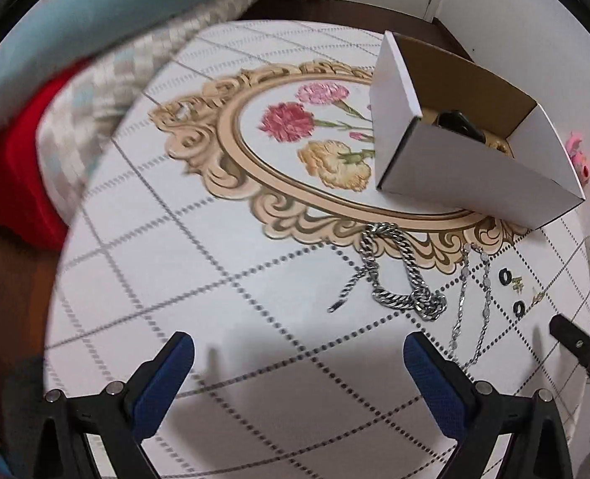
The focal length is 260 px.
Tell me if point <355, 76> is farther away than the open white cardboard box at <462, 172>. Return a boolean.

True

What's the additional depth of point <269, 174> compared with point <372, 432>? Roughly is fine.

Roughly 0.06 meters

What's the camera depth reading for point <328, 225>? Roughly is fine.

Roughly 0.16 meters

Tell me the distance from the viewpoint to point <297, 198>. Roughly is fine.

Roughly 0.17 meters

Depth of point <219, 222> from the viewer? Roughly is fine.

Roughly 0.16 meters

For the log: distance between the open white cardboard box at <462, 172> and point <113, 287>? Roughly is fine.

Roughly 0.24 meters

